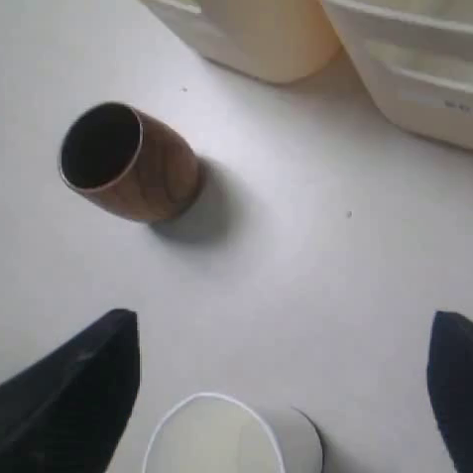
Does the brown wooden cup at pixel [159, 176] measure wider than 4 inches across? Write 1 for yes and 0 for no. -> 0
Please report the distance between the lens and the brown wooden cup at pixel [159, 176]. Give it in inches. A rough figure will do. -> It's 12 inches away.
